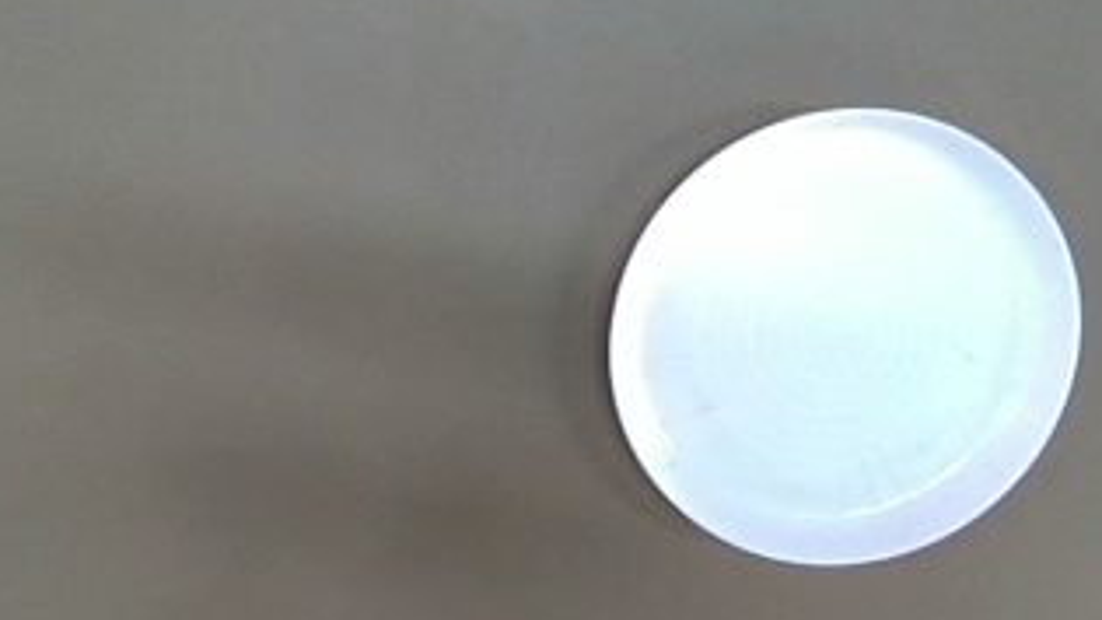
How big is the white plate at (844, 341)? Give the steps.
Actual span ≈ 18.7 cm
Opposite edges: (610, 336), (1079, 336)
Span in pixels = 1079 - 610 = 469 px
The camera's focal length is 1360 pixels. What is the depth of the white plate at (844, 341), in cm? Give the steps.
Depth = focal length × actual span / span in pixels = 1360 × 18.7 / 469 = 54.2 cm
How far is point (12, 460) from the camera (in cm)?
56.7
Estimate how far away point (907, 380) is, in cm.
55.1
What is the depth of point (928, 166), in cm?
52.7
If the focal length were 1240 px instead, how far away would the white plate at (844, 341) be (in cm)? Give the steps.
Depth = focal length × actual span / span in pixels = 1240 × 18.7 / 469 = 49.4 cm
